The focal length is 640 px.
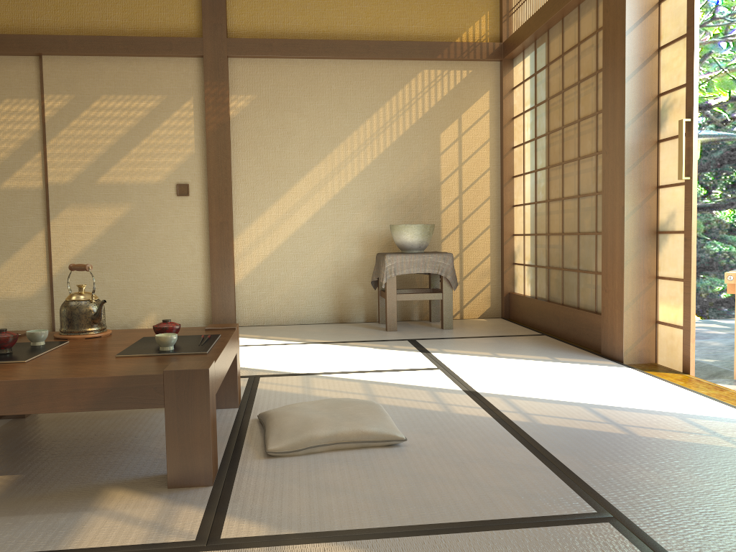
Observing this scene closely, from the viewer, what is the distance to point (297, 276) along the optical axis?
5424 mm

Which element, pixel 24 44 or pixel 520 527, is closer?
pixel 520 527

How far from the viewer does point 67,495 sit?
1826 millimetres

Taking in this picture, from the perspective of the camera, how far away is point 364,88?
5397 mm

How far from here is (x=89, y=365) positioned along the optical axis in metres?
1.99

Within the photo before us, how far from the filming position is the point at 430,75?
5.45 meters

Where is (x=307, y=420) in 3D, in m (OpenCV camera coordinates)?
(-0.21, 0.51, 2.25)

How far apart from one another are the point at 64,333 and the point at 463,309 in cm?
369

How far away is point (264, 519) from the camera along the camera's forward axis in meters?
1.65

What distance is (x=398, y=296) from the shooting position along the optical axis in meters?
4.88

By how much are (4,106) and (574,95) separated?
438cm

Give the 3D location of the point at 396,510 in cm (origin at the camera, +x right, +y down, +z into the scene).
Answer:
(8, 62, 169)

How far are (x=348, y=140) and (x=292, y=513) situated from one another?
13.5 feet

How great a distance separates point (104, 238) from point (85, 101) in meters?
1.11

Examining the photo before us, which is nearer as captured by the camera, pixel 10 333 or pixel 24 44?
pixel 10 333

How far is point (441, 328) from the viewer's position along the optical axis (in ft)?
16.3

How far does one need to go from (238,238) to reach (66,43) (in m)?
2.02

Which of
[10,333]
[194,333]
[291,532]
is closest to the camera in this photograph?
[291,532]

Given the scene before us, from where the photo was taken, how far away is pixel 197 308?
5.35m

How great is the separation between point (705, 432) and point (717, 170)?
7606 millimetres

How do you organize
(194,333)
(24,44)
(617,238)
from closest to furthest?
(194,333), (617,238), (24,44)

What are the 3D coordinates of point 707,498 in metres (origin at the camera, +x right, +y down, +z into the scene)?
(0.92, 0.60, 1.73)

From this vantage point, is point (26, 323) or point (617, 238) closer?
point (617, 238)
